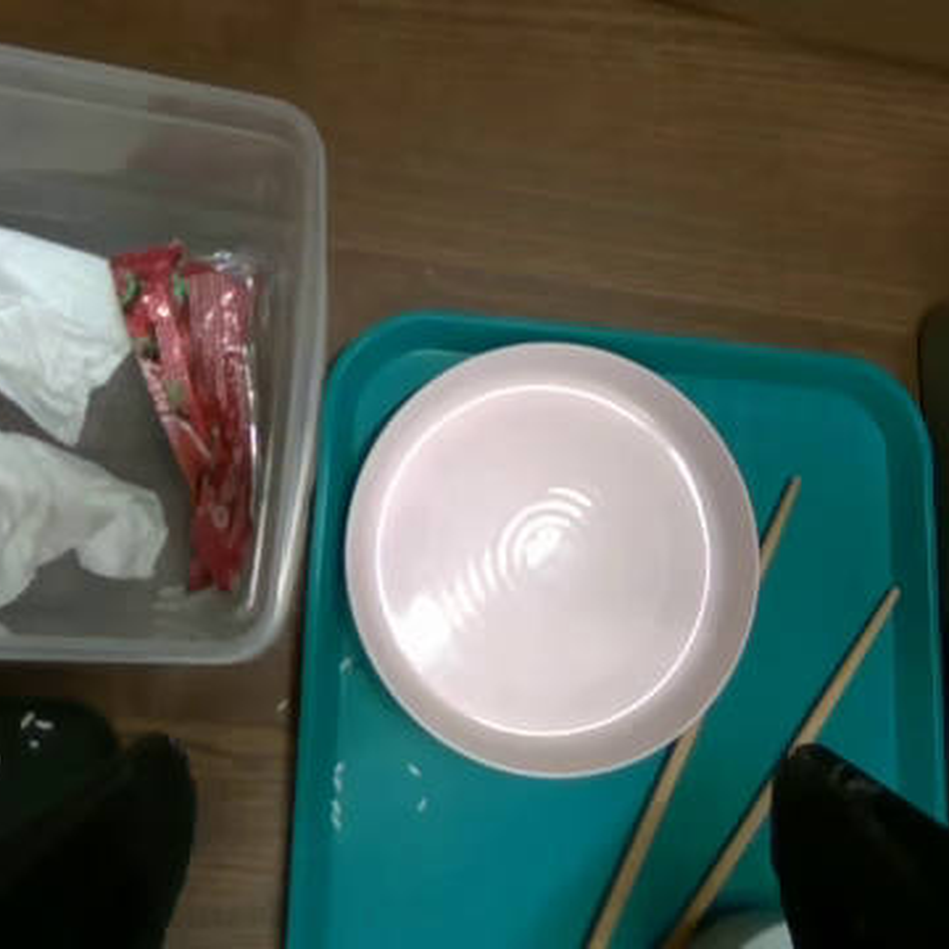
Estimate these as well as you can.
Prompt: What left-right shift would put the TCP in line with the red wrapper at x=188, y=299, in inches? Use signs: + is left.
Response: +4.6

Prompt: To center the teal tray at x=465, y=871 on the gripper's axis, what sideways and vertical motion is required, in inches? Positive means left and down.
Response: +0.3, +9.3

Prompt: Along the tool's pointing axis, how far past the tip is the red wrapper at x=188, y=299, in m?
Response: 0.261

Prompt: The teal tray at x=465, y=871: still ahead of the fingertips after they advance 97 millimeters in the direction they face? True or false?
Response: True.

